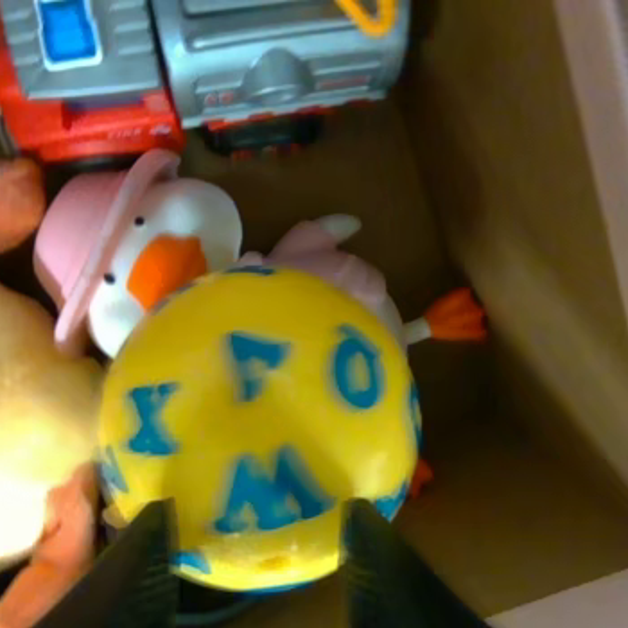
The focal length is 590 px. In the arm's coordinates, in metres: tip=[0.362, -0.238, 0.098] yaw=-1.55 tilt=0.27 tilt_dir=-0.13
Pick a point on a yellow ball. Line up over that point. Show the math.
Yellow ball: at (259, 395)
Where the gripper would land: (257, 530)
Error right in the image ≈ 0.000 m
Error up in the image ≈ 0.022 m
Image right, in the arm's axes = (cos(yaw), sin(yaw)) = (cos(-1.55), sin(-1.55)) = (0.021, -1.000)
Image up, in the arm's axes = (-sin(yaw), cos(yaw)) = (1.000, 0.021)
Move = error right × image right + error up × image up = 0.000 × (0.021, -1.000) + 0.022 × (1.000, 0.021) = (0.022, 0.000) m
New position = tip + move = (0.362, -0.238) + (0.022, 0.000) = (0.384, -0.238) m
Length of the move = √(0.022² + 0.000²) = 0.022 m
Lined up before moving (within 0.02 m)? 0.022 ≥ 0.02, so no
